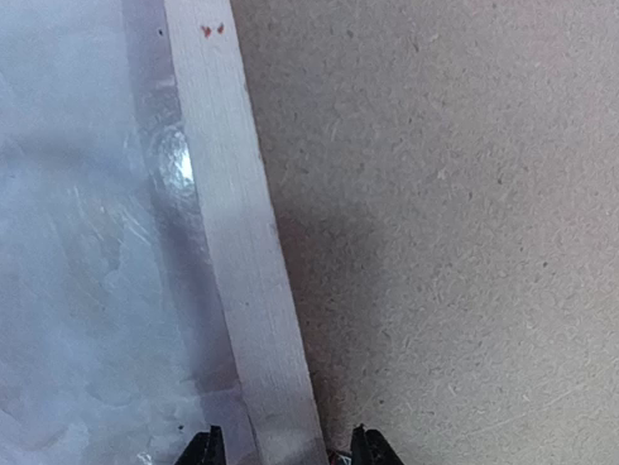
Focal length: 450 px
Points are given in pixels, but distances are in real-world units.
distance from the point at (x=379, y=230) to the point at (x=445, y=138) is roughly 0.029 metres
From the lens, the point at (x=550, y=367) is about 0.113 metres away.
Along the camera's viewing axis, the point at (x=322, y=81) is 0.105 metres out.
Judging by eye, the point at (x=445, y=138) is 0.108 metres from the camera.
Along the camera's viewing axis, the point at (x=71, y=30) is 0.102 metres out.
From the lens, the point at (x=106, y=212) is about 0.104 metres away.
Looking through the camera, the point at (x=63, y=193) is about 0.103 metres away.
